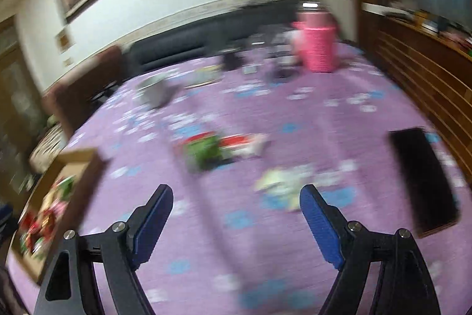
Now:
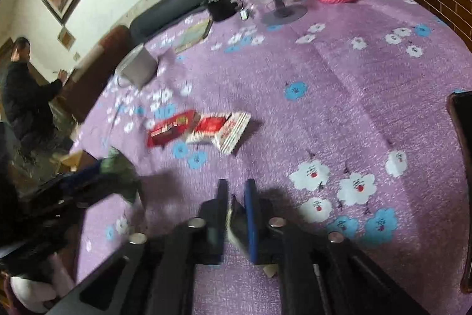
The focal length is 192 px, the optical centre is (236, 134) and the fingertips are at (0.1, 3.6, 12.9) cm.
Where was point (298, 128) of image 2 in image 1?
[291, 148]
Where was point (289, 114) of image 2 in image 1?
[285, 140]
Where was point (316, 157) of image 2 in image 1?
[304, 162]
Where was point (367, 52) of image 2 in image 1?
[337, 108]
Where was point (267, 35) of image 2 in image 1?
[269, 89]
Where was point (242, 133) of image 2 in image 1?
[257, 148]
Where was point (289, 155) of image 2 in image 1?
[287, 161]
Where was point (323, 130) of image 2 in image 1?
[307, 149]
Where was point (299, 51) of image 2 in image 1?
[293, 104]
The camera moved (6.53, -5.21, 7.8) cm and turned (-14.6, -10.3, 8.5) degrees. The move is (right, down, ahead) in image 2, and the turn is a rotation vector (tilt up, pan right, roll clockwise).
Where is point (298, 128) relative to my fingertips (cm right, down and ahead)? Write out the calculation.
Same point in image 1: (291, 148)
Lens distortion: small
Corrected for the turn = (291, 148) rotated by (14.6, 10.3, -8.5) degrees = (330, 86)
Disparity in y = 86 - 128 = -42 px
Pixels from centre = 86 - 134 = -48 px
Depth = (focal length * move down - pixels from centre * move ahead) / disparity = (192 * (-5.21) - (-48) * 7.8) / (-42) = (-1000.32 - (-374.4)) / (-42) = -625.92 / (-42) = 14.9 cm
Right of the camera = (x - centre x) * depth / focal length = (298 - 236) * 14.9 / 192 = 4.8 cm
Down from the camera = (y - centre y) * depth / focal length = (128 - 134) * 14.9 / 192 = -0.5 cm
From the fingertips = (right, down, depth) - fingertips = (4.8, -0.5, 14.9) - (0.1, 3.6, 12.9) = (4.7, -4.1, 2.0) cm
Is that point where the fingertips would close? no
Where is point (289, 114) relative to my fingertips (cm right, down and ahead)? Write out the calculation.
Same point in image 1: (285, 140)
Lens distortion: small
Corrected for the turn = (285, 140) rotated by (14.6, 10.3, -8.5) degrees = (323, 78)
Disparity in y = 78 - 114 = -36 px
Pixels from centre = 78 - 134 = -56 px
Depth = (focal length * move down - pixels from centre * move ahead) / disparity = (192 * (-5.21) - (-56) * 7.8) / (-36) = (-1000.32 - (-436.8)) / (-36) = -563.52 / (-36) = 15.7 cm
Right of the camera = (x - centre x) * depth / focal length = (289 - 236) * 15.7 / 192 = 4.3 cm
Down from the camera = (y - centre y) * depth / focal length = (114 - 134) * 15.7 / 192 = -1.6 cm
From the fingertips = (right, down, depth) - fingertips = (4.3, -1.6, 15.7) - (0.1, 3.6, 12.9) = (4.2, -5.2, 2.8) cm
Is that point where the fingertips would close? no
